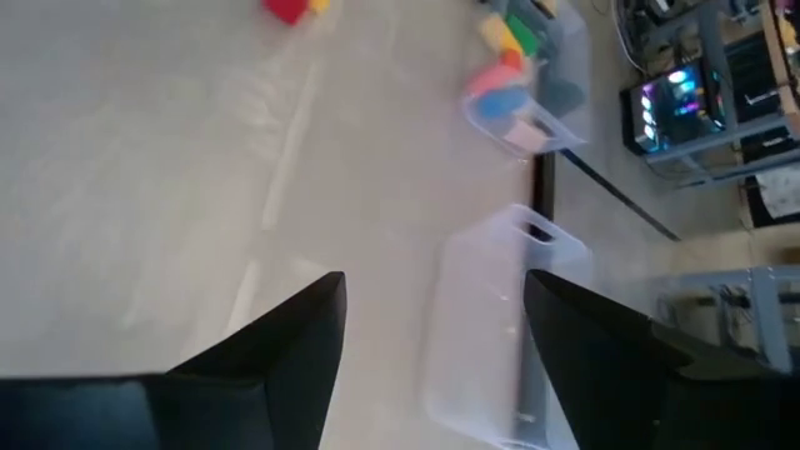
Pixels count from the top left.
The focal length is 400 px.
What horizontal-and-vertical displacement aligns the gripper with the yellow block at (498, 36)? 4.1 inches right, then 3.8 inches up
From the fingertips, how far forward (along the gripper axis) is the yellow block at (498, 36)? Approximately 16.3 inches
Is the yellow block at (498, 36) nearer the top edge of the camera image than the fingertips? Yes
